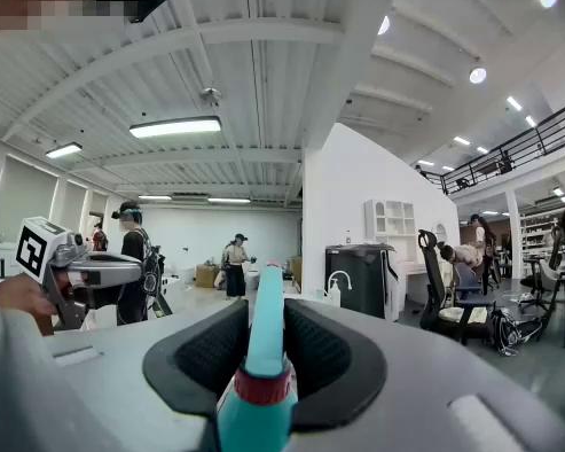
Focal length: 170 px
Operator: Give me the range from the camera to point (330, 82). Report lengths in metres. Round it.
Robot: ~1.16 m
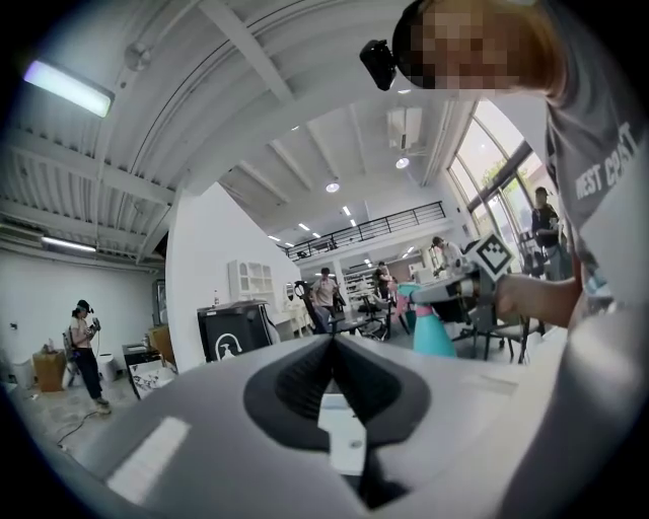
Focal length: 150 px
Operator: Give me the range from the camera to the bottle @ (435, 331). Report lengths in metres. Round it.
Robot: ~0.23 m
